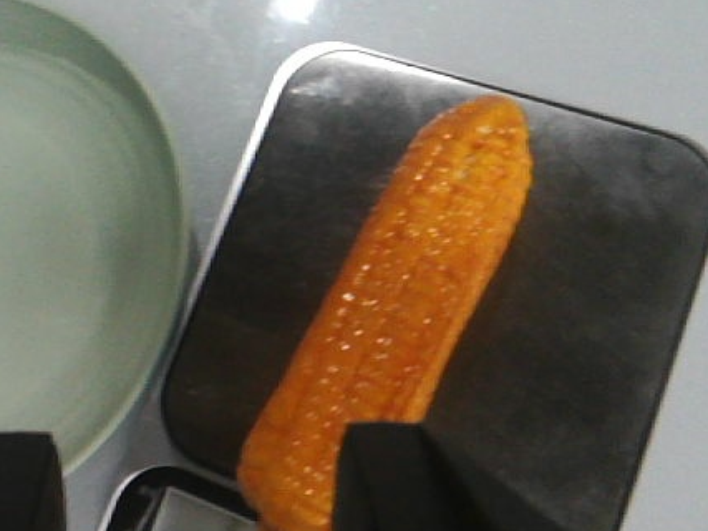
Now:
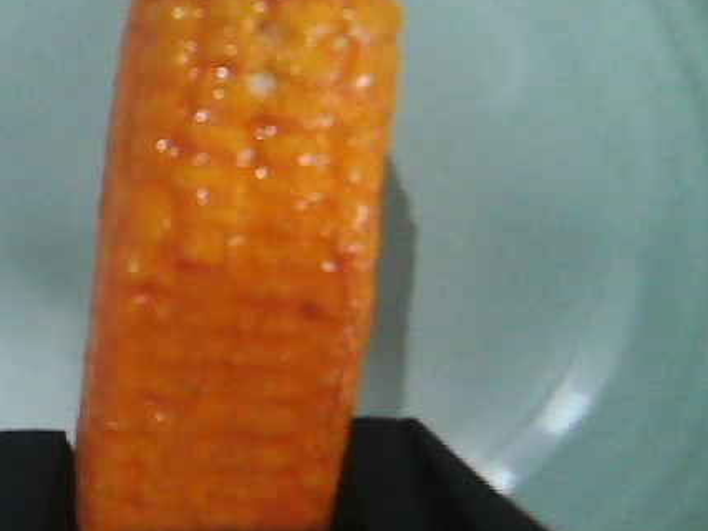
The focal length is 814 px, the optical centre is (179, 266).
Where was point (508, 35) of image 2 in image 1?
[72, 182]
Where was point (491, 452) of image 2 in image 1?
[32, 383]
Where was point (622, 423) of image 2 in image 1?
[90, 369]
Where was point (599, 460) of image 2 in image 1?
[77, 387]
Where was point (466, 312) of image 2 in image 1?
[34, 309]
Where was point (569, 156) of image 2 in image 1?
[89, 239]
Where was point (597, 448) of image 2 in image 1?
[78, 381]
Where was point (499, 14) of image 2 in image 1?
[70, 172]
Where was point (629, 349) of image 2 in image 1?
[100, 333]
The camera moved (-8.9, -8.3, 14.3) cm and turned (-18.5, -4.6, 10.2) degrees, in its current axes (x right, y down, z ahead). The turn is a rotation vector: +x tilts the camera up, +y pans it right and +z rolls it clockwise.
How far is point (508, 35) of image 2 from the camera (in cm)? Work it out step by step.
Match in image 1: (72, 182)
Lens distortion: small
Without the rotation = (72, 182) rotated by (18.5, 4.6, -10.2) degrees = (93, -83)
Shift in x = 93 − 508 = -415 px
Pixels from centre = 93 − 179 = -86 px
Depth = (focal length × move right − pixels from centre × move ahead) ÷ shift = (814 × (-8.9) − (-86) × 14.3) ÷ (-415) = (-7244.6 − (-1229.8)) ÷ (-415) = -6014.8 ÷ (-415) = 14.5 cm
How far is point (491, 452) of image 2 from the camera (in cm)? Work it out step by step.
Match in image 1: (32, 383)
Lens distortion: small
Without the rotation = (32, 383) rotated by (18.5, 4.6, -10.2) degrees = (98, 138)
Shift in x = 98 − 491 = -393 px
Pixels from centre = 98 − 179 = -81 px
Depth = (focal length × move right − pixels from centre × move ahead) ÷ shift = (814 × (-8.9) − (-81) × 14.3) ÷ (-393) = (-7244.6 − (-1158.3)) ÷ (-393) = -6086.3 ÷ (-393) = 15.5 cm
